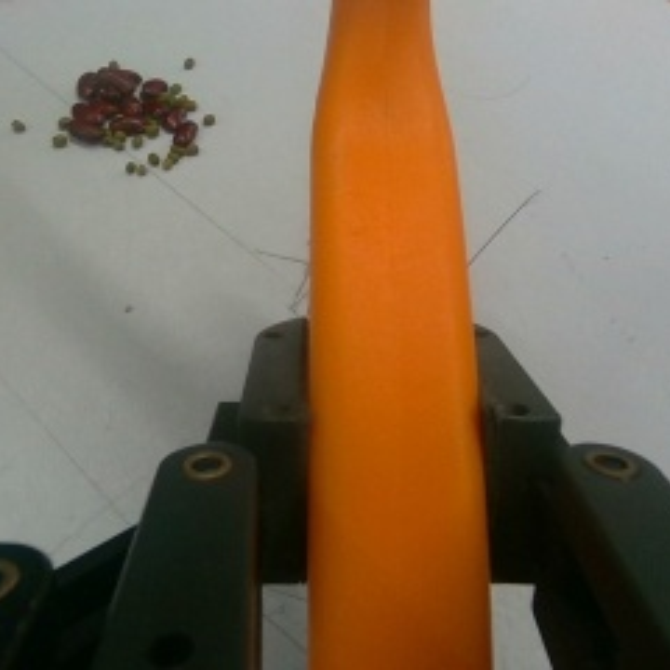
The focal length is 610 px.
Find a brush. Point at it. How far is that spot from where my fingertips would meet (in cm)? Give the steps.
Where the fingertips would meet: pixel (365, 369), depth ≈ 11.2 cm
Brush: pixel (386, 280), depth ≈ 8.8 cm
Ahead = object depth - fingertip depth = 8.8 - 11.2 = -2.4 cm
Right of the fingertips ≈ 0.1 cm
Down from the fingertips ≈ -1.4 cm
Straight-line distance = √(ahead² + right² + down²) = √((-2.4)² + 0.1² + (-1.4)²) = 2.8 cm
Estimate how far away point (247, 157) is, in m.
0.25
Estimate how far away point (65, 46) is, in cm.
28.1
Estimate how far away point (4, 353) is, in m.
0.20
